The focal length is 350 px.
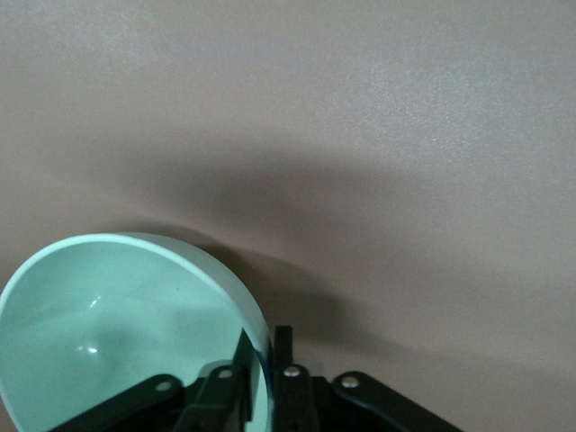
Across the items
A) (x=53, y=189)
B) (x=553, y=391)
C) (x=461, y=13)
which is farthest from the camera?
(x=53, y=189)

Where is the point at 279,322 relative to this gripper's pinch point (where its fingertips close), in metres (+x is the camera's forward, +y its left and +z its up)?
(0.028, -0.005, 0.002)

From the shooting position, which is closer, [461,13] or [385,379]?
[461,13]

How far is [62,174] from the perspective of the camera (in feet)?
0.65

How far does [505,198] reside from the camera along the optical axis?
0.526 ft

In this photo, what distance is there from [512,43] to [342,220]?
107 millimetres

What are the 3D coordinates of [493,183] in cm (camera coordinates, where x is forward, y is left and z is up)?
(16.0, -9.4, 1.6)

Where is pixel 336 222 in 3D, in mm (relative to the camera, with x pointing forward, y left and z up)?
(177, -23, -3)

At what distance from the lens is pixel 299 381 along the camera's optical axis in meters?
0.11

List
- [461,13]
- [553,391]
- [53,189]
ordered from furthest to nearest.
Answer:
[53,189] → [553,391] → [461,13]

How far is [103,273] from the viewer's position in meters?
0.18

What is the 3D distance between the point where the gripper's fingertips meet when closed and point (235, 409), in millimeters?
56

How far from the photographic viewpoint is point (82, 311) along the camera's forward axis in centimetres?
18.6

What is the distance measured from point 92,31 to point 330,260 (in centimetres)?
17.3

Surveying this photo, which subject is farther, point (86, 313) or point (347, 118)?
point (86, 313)

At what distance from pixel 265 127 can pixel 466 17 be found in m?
0.10

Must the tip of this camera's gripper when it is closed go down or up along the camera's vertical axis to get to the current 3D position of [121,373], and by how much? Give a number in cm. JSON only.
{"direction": "down", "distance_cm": 2.8}

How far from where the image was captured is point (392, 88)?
160mm

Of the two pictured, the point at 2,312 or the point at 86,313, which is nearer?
the point at 2,312

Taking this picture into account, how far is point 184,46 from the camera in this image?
17.4 cm

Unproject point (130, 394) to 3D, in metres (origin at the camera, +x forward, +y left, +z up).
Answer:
(0.105, 0.049, -0.054)

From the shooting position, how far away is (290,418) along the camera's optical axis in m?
0.09

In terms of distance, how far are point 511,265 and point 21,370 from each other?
23.9 centimetres

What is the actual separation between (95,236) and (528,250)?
19.6 centimetres

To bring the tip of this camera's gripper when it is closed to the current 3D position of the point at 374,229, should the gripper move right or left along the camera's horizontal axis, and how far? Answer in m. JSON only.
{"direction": "right", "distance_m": 0.053}

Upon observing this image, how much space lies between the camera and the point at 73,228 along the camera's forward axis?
0.20 metres
